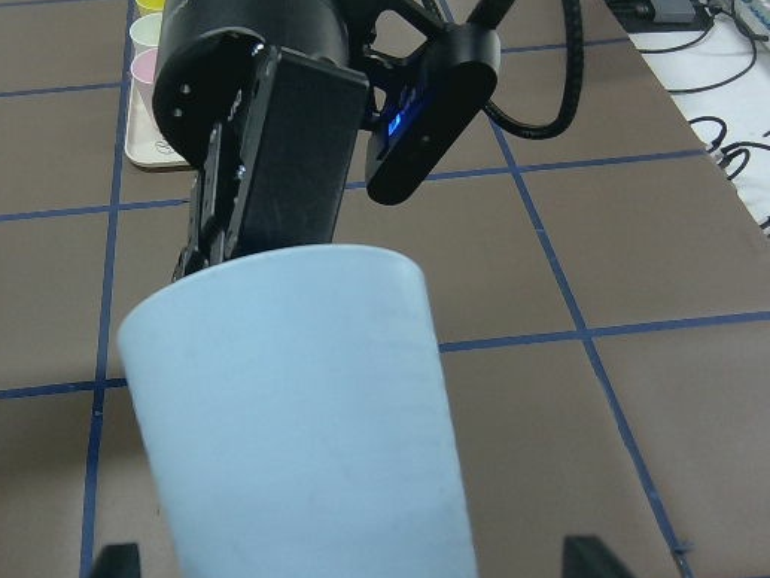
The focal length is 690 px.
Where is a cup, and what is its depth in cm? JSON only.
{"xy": [285, 370], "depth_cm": 15.0}
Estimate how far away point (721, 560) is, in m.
0.553
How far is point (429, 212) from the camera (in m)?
0.794
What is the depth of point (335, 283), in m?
0.155
